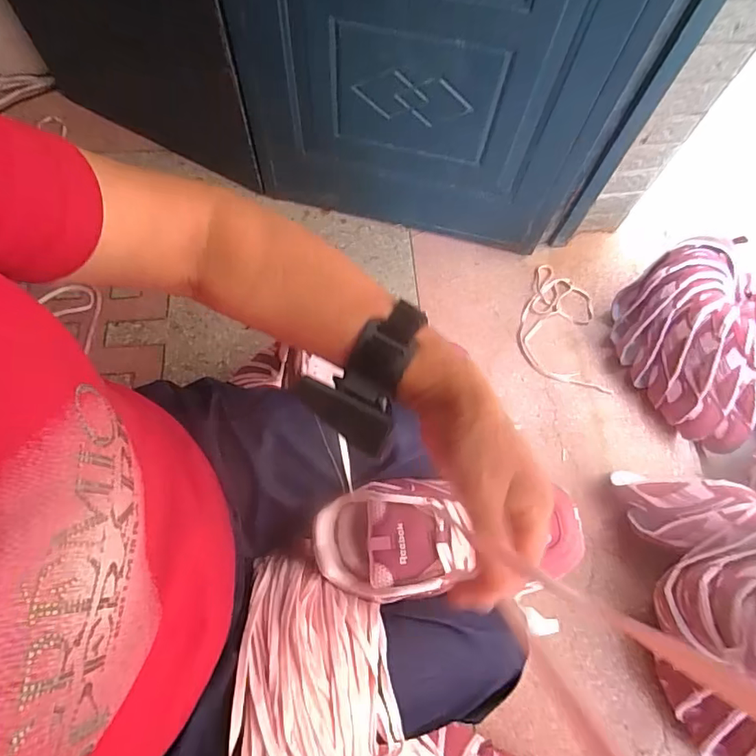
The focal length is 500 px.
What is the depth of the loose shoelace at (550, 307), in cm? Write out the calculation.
Edges: (542, 264), (569, 385)
Physical size ≈ 25.7 cm
Apparent size = √((569 − 542)² + (385 − 264)²) = 124 px
Depth = focal length × physical size / apparent size = 500 × 25.7 / 124 = 103.6 cm
